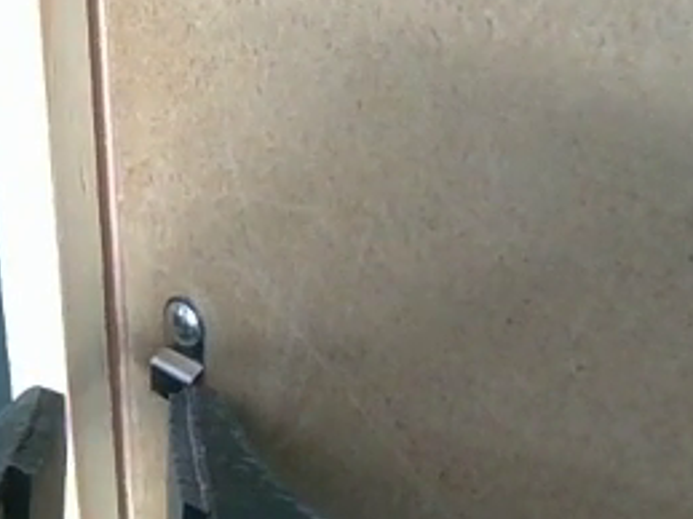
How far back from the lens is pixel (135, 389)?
15.6 cm
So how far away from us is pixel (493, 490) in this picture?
12.0 cm
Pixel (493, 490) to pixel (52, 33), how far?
7.4 cm
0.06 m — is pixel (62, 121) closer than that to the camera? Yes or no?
no
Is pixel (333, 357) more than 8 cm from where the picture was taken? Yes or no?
yes
